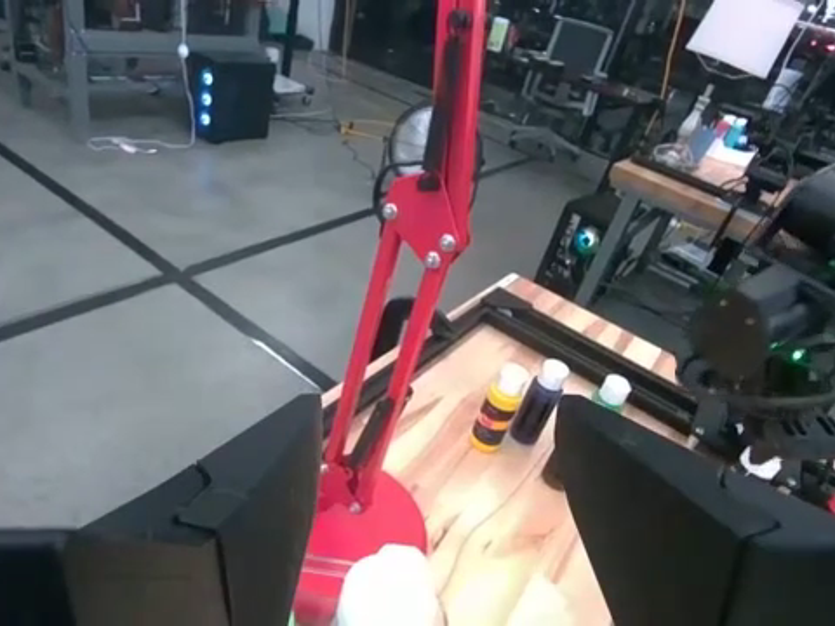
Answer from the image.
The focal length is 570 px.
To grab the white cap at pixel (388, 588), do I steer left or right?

Left

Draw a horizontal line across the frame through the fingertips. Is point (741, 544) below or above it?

Below

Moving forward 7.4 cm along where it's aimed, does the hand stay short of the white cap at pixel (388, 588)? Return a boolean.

True

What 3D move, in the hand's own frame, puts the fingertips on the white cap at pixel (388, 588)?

Left by 1.6 cm, down by 16.0 cm, forward by 11.3 cm

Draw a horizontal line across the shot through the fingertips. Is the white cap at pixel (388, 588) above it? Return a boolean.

False

